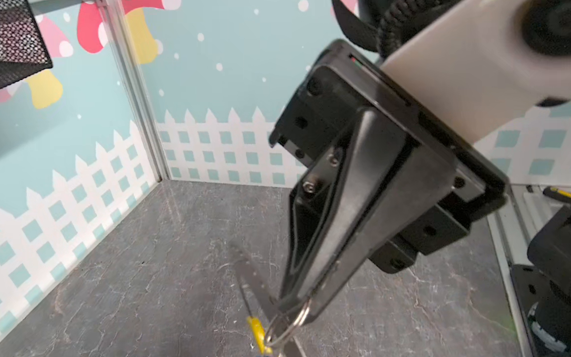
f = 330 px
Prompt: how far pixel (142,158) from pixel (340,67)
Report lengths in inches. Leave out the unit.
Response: 31.0

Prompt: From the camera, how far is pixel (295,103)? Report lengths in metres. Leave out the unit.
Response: 0.168

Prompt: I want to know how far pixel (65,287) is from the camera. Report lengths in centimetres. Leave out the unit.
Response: 53.6

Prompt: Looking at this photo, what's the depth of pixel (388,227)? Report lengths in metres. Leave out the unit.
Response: 0.129

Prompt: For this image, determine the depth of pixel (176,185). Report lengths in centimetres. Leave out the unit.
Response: 81.5

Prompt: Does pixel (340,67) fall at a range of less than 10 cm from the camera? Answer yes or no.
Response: No

